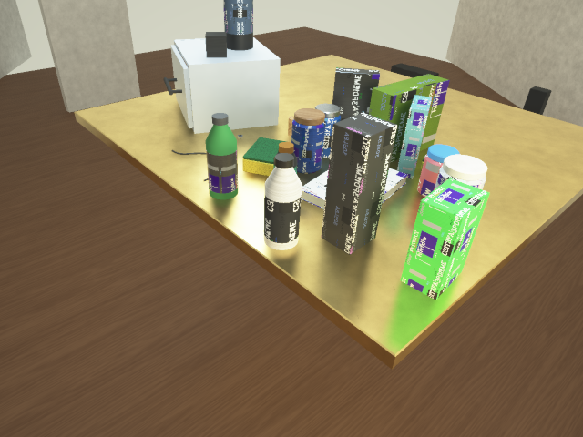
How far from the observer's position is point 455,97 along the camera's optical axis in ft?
4.739

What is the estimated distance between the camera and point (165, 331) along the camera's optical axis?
1.706 meters

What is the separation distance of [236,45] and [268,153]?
374mm

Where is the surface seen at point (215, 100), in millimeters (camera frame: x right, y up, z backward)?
(-192, 299, -1098)

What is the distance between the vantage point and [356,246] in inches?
29.46

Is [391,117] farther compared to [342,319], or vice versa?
[391,117]

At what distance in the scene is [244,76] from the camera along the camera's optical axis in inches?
42.98

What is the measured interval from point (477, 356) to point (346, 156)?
4.443 feet

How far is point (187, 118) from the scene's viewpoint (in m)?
1.127

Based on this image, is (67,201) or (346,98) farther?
(67,201)

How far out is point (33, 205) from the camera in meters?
2.386

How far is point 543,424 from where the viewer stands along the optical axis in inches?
58.09

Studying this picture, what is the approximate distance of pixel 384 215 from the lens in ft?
2.793

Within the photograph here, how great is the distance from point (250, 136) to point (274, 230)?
47.3cm

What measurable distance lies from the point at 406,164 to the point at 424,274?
1.204ft

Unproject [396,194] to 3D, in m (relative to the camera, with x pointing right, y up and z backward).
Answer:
(0.219, 0.051, -0.919)

